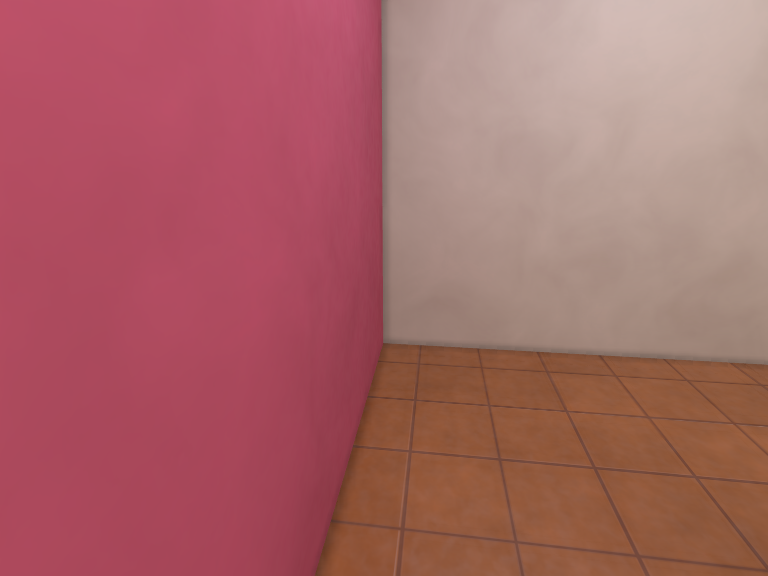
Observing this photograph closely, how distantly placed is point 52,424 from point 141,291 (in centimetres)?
12.2

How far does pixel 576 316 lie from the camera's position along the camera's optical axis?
6.400 ft

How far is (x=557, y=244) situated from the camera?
1853mm

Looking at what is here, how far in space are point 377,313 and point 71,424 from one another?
5.230 feet

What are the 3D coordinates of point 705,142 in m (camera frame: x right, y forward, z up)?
(1.333, 1.643, 0.603)

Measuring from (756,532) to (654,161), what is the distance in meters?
1.359

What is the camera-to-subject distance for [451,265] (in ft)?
6.401

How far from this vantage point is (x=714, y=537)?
1053 millimetres

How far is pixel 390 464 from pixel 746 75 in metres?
2.004

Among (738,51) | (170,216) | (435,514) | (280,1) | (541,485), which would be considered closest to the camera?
(170,216)

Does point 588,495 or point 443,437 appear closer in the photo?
point 588,495

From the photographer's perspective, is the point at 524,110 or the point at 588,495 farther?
the point at 524,110

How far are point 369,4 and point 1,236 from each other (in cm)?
149.7

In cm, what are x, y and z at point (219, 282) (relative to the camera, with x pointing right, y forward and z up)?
(-20.1, 48.5, 0.7)

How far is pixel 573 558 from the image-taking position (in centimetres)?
100.0

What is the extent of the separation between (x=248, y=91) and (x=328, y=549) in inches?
41.83

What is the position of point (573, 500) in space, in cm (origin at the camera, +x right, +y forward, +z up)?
(55.8, 116.6, -62.5)

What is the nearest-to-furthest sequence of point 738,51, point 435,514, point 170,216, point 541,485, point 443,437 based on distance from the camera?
point 170,216 < point 435,514 < point 541,485 < point 443,437 < point 738,51

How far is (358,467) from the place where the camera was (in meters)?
1.292

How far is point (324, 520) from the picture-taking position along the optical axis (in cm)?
103.5

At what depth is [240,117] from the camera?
1.706ft

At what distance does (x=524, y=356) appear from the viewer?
1.990 meters

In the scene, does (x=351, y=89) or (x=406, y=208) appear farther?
(x=406, y=208)
